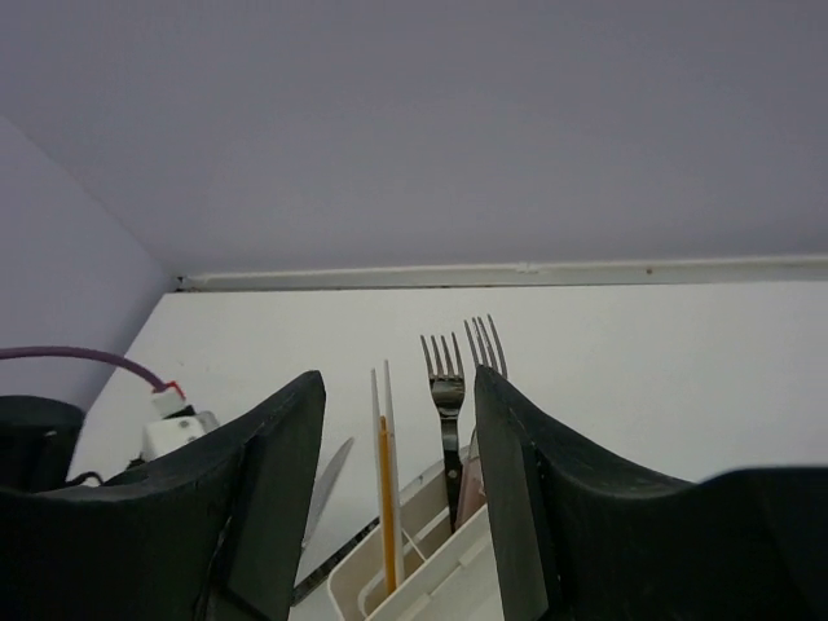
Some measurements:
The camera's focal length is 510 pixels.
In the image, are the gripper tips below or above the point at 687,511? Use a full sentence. The gripper tips appear above the point at 687,511 in the image.
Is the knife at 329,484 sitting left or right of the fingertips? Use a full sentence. Relative to my fingers, the knife at 329,484 is on my left.
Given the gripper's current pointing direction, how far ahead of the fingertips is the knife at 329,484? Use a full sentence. Moving straight along its axis, the tool tip reaches the level of the knife at 329,484 after 12.6 centimetres.
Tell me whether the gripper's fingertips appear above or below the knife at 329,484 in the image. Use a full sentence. In the image, the gripper's fingertips are above the knife at 329,484.
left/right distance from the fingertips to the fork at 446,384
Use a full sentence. The off-center distance of the fork at 446,384 from the gripper centerline is 2.5 centimetres right.
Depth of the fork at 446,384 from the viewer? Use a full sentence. The depth of the fork at 446,384 is 33.2 centimetres.
